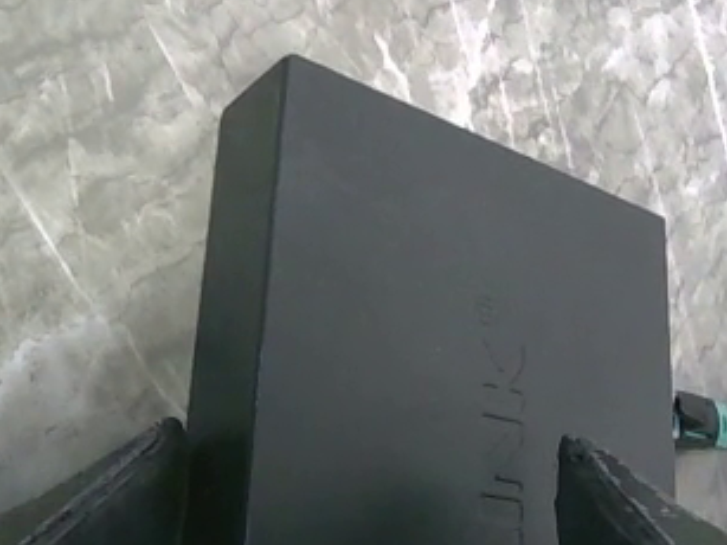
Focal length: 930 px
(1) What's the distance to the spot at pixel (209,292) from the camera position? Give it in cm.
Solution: 15.8
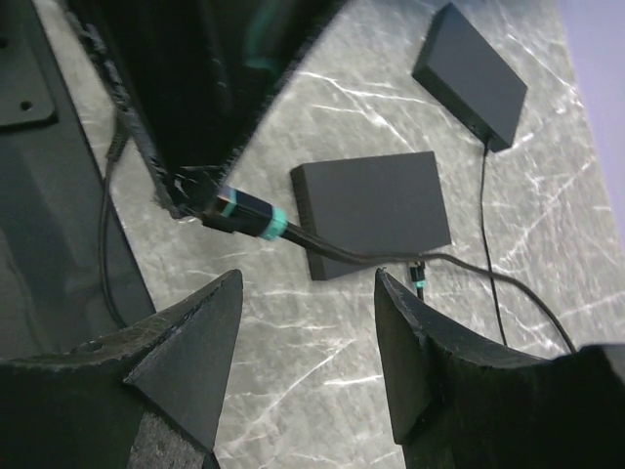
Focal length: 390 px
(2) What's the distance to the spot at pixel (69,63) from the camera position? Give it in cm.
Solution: 26.2
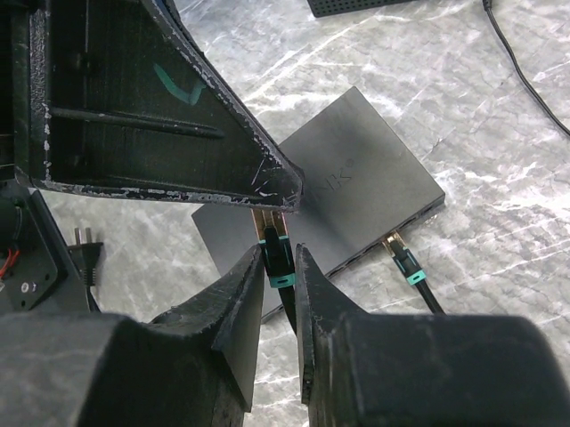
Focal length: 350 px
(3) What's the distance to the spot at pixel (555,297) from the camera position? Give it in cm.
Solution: 20.3
